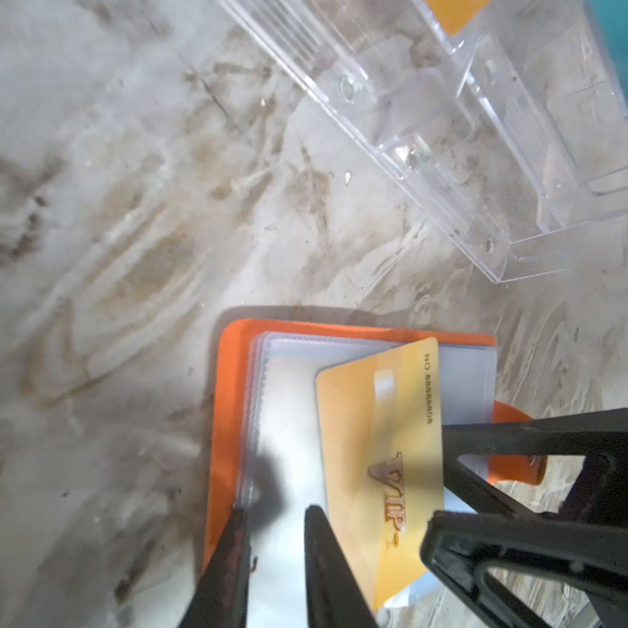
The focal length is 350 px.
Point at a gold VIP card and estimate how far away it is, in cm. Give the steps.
Pixel: (379, 395)
Endpoints: (376, 355), (388, 599)
Size in pixels = √((388 − 376)² + (599 − 355)²) = 244 px
Real size ≈ 8.1 cm
Depth = focal length × real size ÷ size in pixels = 350 × 8.1 ÷ 244 = 11.6 cm
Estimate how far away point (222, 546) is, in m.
0.079
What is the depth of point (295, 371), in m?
0.107
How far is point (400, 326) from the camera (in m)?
0.141
